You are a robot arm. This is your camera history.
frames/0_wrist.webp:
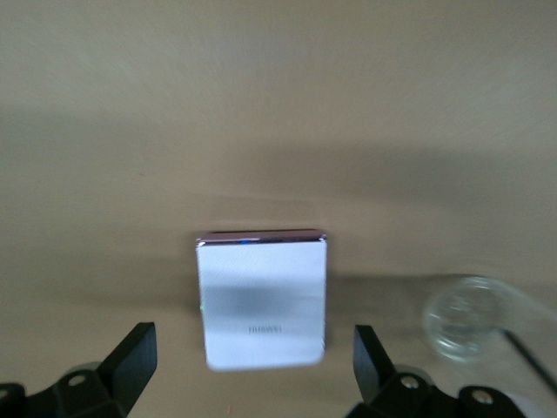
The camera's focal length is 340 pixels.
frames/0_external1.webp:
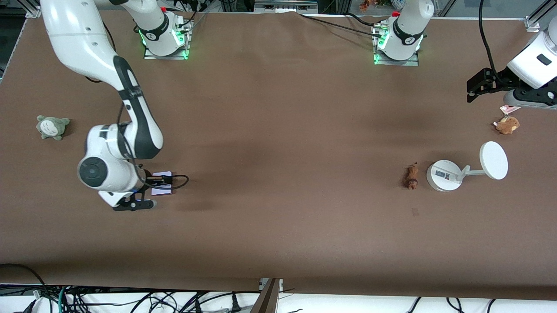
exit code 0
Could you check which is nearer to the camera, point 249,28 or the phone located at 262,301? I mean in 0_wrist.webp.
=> point 249,28
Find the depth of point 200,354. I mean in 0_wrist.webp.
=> around 9.4 inches
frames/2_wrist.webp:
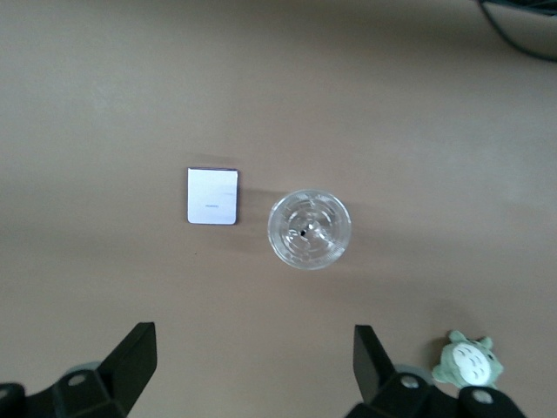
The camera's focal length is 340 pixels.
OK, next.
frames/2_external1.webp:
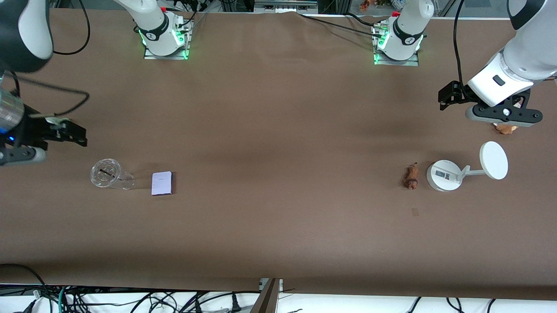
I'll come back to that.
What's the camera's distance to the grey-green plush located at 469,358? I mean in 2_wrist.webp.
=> around 21.2 inches
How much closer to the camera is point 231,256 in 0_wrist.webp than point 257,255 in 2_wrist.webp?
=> 13.9 inches
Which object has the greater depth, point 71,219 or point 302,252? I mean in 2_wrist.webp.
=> point 71,219
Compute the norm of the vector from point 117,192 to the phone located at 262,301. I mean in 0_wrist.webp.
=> around 4.4 inches
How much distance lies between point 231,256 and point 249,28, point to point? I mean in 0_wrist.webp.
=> around 5.1 inches
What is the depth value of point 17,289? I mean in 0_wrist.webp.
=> around 8.7 inches
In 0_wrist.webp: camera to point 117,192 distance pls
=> around 8.1 inches
